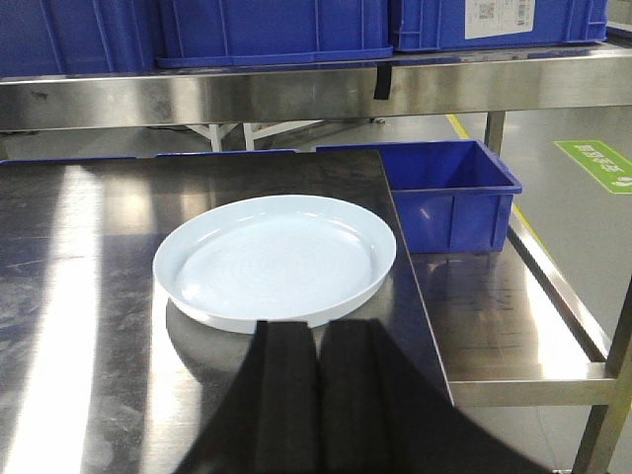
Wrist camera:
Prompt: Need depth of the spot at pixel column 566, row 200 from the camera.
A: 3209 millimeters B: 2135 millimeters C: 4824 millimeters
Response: B

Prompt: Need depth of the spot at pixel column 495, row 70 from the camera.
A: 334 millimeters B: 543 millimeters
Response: B

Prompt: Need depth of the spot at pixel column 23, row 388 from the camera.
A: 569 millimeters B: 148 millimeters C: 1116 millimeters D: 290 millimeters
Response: D

